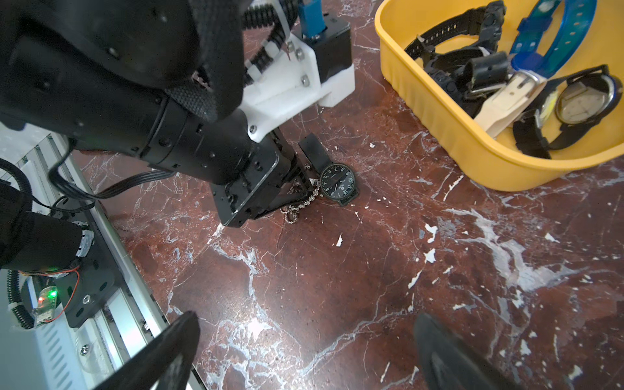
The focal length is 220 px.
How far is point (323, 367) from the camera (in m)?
0.190
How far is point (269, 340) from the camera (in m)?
0.208
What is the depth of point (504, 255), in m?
0.188
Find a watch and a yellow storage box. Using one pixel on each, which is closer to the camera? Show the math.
Watch: pixel (336, 176), depth: about 24.3 cm
Yellow storage box: pixel (490, 160), depth: about 17.2 cm
Compare the depths: 17.2 < 24.3
Closer: yellow storage box
